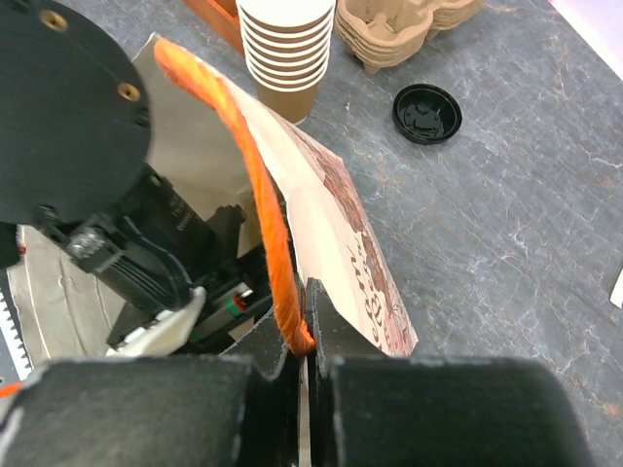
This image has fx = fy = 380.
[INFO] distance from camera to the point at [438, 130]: 50.0cm
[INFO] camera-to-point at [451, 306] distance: 43.7cm
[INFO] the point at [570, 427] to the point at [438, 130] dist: 51.5cm
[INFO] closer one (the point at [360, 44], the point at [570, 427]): the point at [570, 427]
